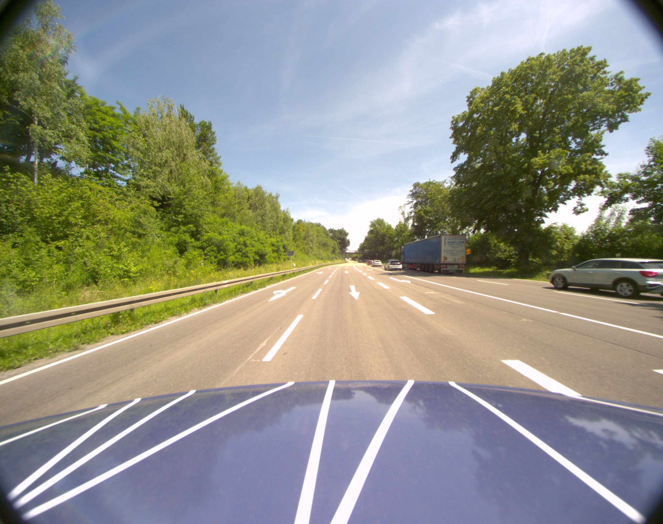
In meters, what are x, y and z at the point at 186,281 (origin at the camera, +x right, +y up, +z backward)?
(-7.93, -0.91, -12.63)

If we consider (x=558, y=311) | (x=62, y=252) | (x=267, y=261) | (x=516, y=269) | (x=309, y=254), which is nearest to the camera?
(x=558, y=311)

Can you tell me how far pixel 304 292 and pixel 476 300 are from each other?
26.2 feet

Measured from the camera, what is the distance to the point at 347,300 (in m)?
9.66

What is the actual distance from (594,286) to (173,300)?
16.1 m

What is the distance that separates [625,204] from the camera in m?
16.4

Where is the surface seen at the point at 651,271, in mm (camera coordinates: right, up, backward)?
(12016, -245, -8785)

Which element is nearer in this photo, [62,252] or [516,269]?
[62,252]

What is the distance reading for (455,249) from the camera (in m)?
22.6

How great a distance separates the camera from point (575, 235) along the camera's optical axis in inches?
874

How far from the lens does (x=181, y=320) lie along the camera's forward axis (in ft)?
23.7

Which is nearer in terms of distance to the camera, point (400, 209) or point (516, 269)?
point (516, 269)

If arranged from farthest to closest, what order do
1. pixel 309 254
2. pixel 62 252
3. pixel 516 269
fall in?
pixel 309 254 > pixel 516 269 > pixel 62 252

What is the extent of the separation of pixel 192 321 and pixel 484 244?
34.9 m

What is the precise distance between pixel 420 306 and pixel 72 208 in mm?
18189

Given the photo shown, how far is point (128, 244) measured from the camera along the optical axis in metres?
14.2

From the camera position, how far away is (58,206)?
10.5 metres

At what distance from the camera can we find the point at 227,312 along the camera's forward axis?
819 cm

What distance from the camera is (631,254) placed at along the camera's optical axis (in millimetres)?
17373

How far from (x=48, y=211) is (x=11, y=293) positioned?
18.2ft

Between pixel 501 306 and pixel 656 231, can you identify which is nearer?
pixel 501 306

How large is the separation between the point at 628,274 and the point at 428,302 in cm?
738

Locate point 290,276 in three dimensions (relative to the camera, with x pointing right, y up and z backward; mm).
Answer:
(-4319, -1221, -23703)
